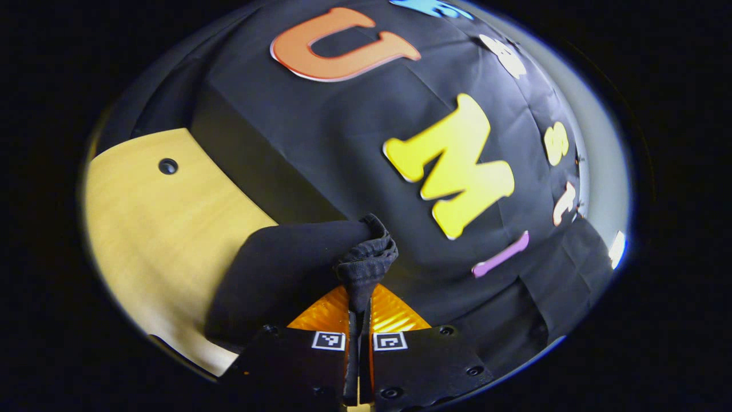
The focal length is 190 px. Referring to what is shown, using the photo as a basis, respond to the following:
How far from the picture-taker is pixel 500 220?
1.653ft

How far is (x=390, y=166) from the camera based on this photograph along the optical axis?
403 mm

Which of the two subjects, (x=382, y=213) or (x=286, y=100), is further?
(x=382, y=213)

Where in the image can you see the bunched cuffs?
(366, 260)

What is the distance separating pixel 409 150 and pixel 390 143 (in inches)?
1.90

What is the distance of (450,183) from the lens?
430mm

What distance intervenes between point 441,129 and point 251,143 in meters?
0.45

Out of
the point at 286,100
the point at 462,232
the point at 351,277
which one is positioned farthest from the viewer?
the point at 462,232

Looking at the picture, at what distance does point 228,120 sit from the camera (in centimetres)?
30.9

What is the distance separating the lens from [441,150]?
0.39 metres

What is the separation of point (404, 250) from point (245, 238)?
0.44 metres

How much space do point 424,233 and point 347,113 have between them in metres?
0.41

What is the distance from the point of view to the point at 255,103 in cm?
30.0

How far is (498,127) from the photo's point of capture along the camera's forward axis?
0.35m

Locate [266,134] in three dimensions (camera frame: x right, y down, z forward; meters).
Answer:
(-0.226, -0.194, 0.343)

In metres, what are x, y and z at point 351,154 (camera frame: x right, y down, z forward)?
(-0.029, -0.139, 0.387)

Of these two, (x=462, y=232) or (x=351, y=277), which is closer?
(x=351, y=277)

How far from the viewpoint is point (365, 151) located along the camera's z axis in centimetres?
38.7

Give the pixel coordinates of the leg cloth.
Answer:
[280, 269]
